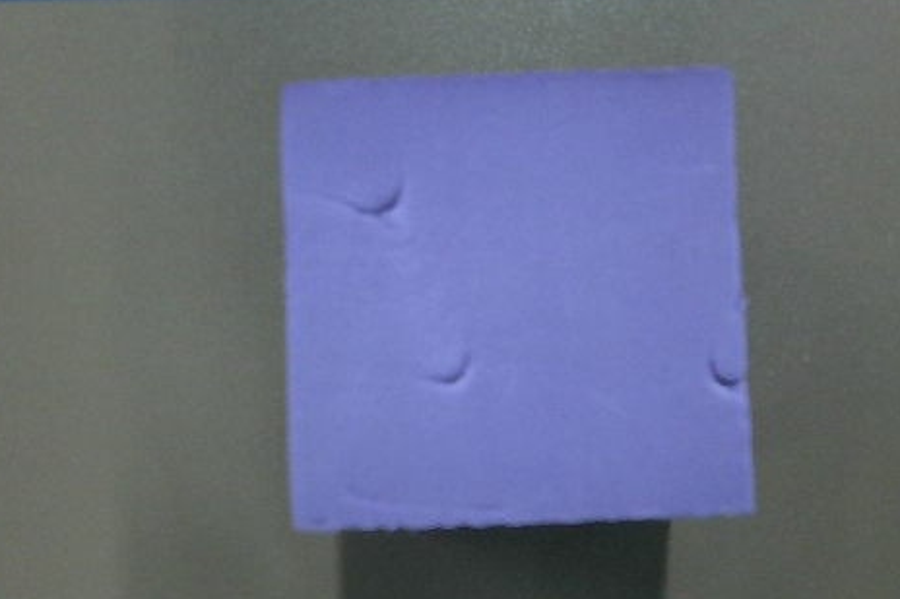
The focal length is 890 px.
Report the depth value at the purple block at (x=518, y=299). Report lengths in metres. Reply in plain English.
From the lens, the purple block at (x=518, y=299) is about 0.118 m away.
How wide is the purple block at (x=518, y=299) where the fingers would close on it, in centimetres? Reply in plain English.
To grasp the purple block at (x=518, y=299), the gripper must open about 6.0 cm.
